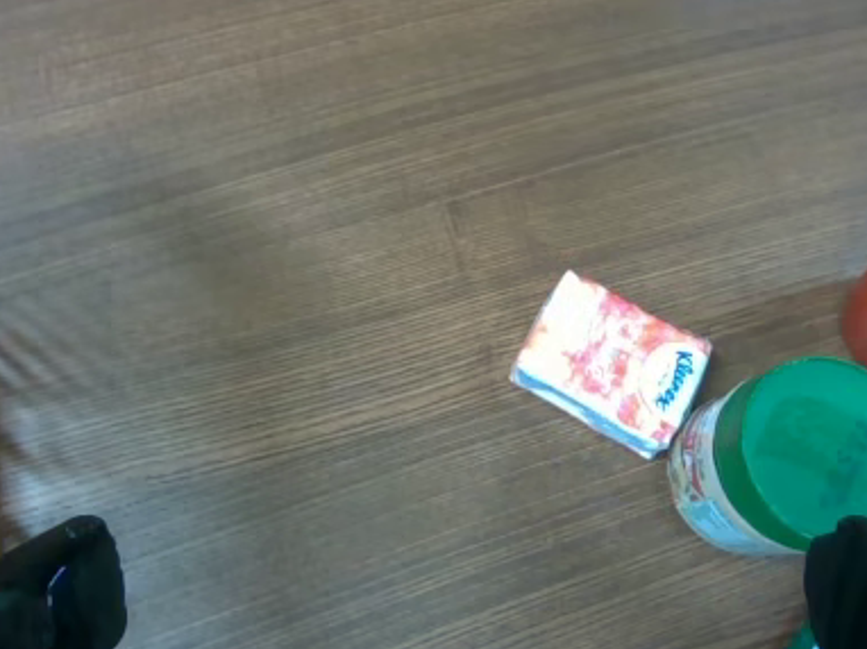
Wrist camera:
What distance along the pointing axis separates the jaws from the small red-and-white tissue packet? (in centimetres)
20.0

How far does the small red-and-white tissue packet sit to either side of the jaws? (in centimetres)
right: 5.6

